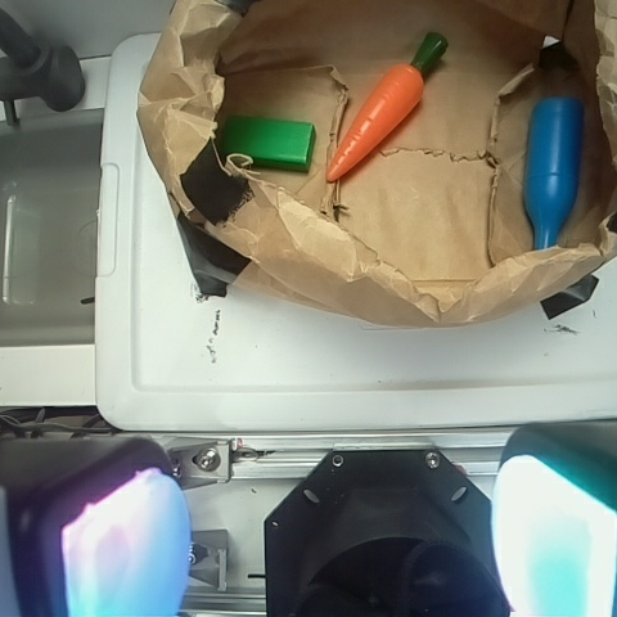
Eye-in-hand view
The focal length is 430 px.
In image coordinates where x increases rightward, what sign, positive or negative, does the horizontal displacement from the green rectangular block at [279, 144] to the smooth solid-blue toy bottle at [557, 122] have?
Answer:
positive
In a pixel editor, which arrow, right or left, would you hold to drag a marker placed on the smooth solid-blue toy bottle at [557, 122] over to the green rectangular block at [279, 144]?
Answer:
left
